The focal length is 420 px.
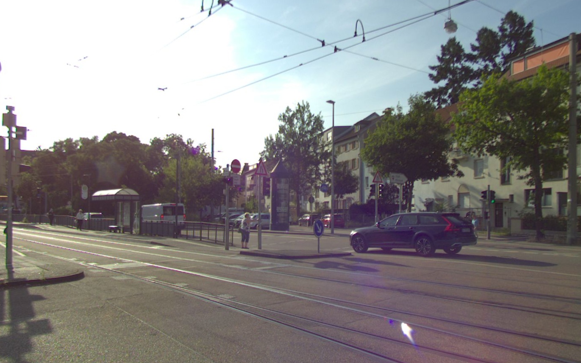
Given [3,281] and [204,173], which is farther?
[204,173]

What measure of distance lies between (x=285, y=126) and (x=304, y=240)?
39.2 meters

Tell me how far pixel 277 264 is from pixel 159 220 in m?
18.7

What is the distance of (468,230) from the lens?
1360 cm

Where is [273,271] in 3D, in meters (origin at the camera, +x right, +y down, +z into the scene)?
(-0.45, 2.27, 10.82)

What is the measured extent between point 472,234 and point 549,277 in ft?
11.8

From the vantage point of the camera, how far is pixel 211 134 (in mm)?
49619

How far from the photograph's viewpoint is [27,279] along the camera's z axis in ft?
26.9

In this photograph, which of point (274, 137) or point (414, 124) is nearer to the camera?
point (414, 124)

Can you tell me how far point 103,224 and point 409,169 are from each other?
24649 millimetres

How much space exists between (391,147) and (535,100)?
11547 millimetres

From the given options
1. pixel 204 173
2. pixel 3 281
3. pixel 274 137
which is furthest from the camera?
pixel 274 137

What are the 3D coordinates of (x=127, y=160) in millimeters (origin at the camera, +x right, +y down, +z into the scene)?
(-21703, -2747, 55191)

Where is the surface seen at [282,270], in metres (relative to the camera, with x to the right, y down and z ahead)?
(-0.24, 2.28, 10.98)

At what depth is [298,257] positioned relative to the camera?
1366 centimetres

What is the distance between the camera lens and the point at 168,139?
76.4m

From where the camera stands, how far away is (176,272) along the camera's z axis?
10211 mm

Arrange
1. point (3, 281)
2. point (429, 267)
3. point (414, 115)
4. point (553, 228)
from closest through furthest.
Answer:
point (3, 281)
point (429, 267)
point (553, 228)
point (414, 115)

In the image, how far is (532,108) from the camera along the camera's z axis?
24761mm

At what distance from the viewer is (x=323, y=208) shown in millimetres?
68570

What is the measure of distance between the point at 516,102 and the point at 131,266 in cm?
2213

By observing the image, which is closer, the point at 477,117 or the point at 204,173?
the point at 477,117

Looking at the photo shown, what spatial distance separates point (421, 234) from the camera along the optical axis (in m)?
14.9
